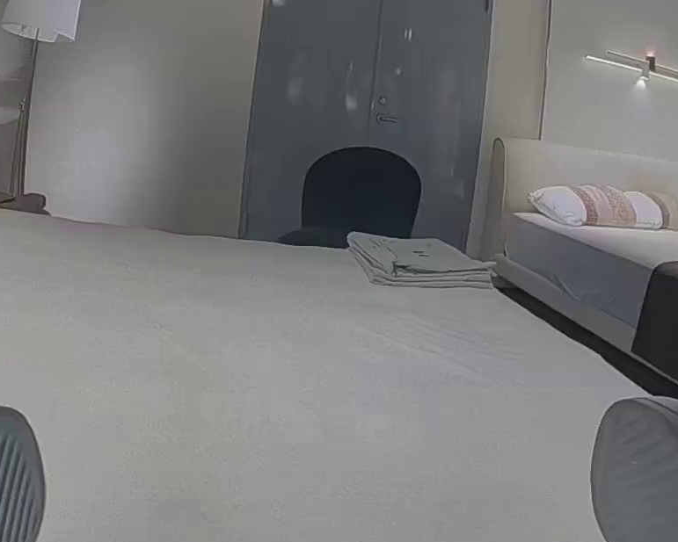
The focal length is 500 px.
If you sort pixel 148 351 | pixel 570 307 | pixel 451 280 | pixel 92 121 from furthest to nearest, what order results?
pixel 92 121
pixel 570 307
pixel 451 280
pixel 148 351

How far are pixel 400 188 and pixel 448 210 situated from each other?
3.885 ft

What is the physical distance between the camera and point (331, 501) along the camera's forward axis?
0.42 metres

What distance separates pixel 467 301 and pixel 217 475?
2.400 ft

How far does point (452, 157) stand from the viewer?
304.0 centimetres

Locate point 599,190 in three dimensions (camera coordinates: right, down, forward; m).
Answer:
(1.580, -0.430, 2.749)

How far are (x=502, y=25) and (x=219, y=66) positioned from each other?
1827mm

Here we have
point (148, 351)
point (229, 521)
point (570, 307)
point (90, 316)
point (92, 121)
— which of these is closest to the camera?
point (229, 521)

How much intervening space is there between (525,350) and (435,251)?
0.54 metres

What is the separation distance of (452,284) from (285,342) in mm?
524

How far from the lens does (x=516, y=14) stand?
2831mm

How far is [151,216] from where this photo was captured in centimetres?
282.0

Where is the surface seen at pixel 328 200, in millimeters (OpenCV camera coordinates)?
(-44, -290, 2058)

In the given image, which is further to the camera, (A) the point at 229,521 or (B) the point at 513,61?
(B) the point at 513,61

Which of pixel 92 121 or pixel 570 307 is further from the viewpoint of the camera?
pixel 92 121

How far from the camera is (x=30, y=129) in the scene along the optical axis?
2562mm

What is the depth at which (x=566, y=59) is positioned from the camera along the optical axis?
9.677ft

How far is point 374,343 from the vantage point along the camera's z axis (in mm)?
775

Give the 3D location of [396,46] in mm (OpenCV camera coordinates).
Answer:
(355, -1338, 2785)

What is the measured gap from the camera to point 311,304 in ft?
3.03

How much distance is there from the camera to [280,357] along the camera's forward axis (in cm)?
68.9

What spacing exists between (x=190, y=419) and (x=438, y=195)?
9.115 ft

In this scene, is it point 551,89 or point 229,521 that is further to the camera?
point 551,89
